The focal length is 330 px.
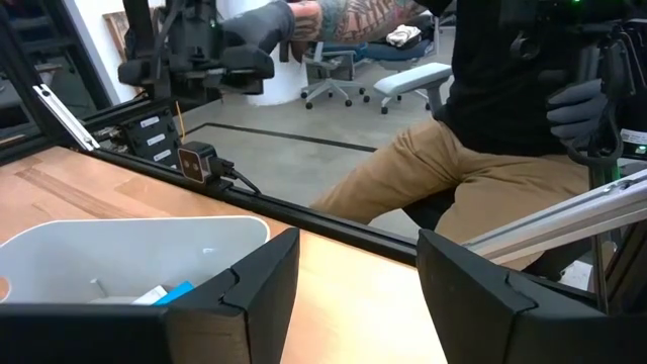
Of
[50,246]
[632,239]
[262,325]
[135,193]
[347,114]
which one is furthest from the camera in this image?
[347,114]

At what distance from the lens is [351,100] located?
353.2cm

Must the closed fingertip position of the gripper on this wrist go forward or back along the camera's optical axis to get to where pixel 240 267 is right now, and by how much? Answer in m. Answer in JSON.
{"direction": "back", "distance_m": 0.035}

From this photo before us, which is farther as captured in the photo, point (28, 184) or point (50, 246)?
point (28, 184)

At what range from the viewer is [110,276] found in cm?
27.1

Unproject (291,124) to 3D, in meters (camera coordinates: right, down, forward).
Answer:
(-0.340, -0.584, 3.185)

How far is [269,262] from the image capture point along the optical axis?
7.8 cm

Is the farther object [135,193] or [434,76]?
[434,76]

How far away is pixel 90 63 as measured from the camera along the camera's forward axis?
320.1 centimetres

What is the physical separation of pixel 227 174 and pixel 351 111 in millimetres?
3042

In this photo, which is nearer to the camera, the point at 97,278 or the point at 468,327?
the point at 468,327

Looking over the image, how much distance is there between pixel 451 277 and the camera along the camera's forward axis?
0.080m

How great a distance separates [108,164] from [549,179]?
68.9cm

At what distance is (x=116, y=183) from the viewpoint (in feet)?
1.599

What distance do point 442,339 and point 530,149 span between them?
19.03 inches

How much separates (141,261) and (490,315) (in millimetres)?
274

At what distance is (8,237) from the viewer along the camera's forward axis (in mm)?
392

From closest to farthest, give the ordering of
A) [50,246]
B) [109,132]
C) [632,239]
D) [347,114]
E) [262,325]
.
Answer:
[262,325], [632,239], [50,246], [109,132], [347,114]

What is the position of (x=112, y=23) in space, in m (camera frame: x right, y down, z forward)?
(-2.132, -1.607, 3.226)

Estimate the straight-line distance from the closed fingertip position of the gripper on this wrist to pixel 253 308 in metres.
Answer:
0.054

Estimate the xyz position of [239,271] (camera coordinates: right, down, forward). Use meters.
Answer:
(-0.020, 0.019, 0.073)

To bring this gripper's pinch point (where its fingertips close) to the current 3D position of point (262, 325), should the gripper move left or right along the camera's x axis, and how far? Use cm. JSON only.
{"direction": "left", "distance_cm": 2.3}

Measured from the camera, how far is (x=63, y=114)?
0.613m

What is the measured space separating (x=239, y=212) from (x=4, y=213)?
1.111 ft

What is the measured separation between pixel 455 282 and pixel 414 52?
11.019 feet

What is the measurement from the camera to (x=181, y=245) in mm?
255

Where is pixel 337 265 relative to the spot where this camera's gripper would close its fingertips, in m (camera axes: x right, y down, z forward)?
(-0.001, 0.055, 0.190)
